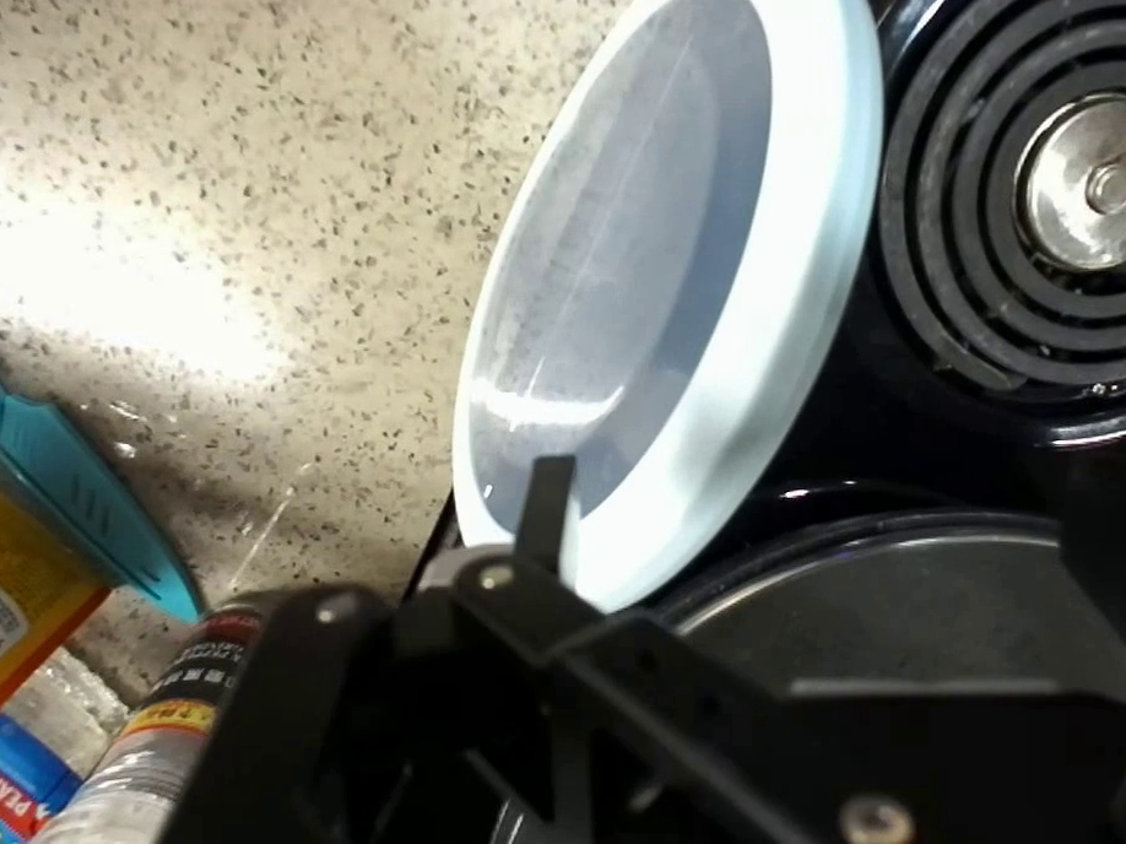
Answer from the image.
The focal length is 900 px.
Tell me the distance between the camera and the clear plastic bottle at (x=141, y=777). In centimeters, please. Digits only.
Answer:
26.5
